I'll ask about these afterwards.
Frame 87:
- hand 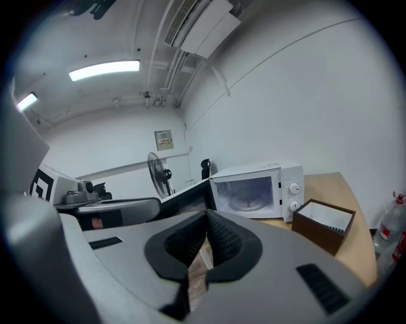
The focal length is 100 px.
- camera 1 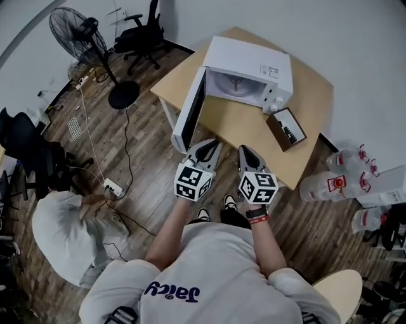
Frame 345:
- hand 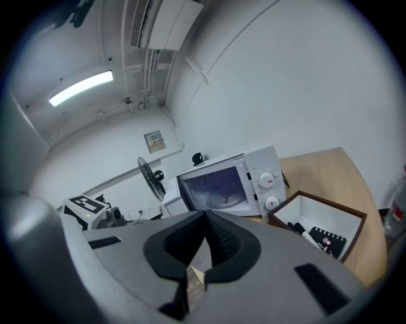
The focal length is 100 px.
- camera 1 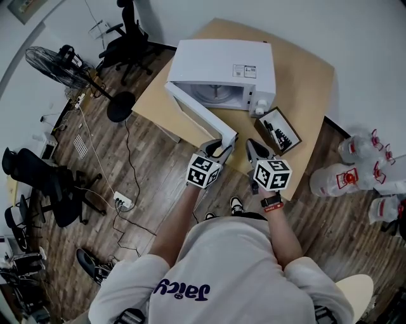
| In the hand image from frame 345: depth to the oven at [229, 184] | 2.1 ft |
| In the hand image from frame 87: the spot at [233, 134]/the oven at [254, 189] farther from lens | The spot at [233, 134] |
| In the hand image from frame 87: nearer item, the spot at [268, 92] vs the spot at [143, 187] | The spot at [268, 92] |
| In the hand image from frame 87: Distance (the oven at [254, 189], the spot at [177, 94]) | 10.4 ft |
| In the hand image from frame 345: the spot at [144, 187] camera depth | 7.9 ft |
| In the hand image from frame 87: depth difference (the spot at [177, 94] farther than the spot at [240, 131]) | 3.5 ft |
